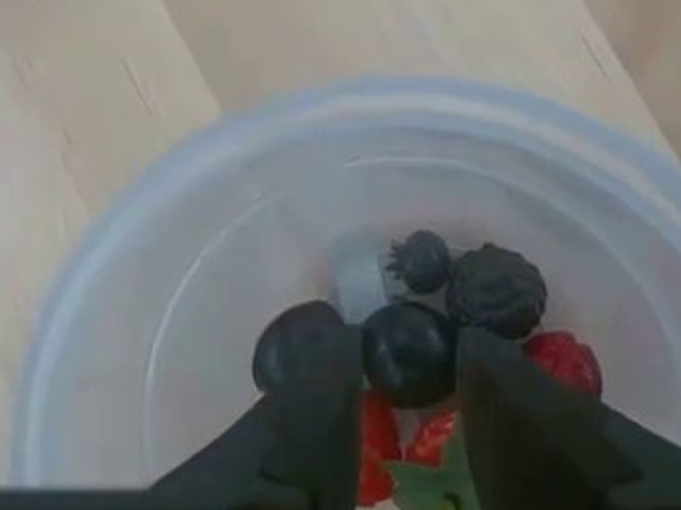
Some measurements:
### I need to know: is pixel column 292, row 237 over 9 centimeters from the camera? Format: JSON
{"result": true}

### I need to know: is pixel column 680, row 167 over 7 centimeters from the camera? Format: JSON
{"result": true}

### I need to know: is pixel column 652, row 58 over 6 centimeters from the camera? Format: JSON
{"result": true}

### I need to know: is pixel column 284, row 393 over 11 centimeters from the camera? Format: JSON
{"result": false}

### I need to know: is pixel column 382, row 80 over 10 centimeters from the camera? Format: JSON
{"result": true}

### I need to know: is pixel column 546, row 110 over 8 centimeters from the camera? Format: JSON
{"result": true}

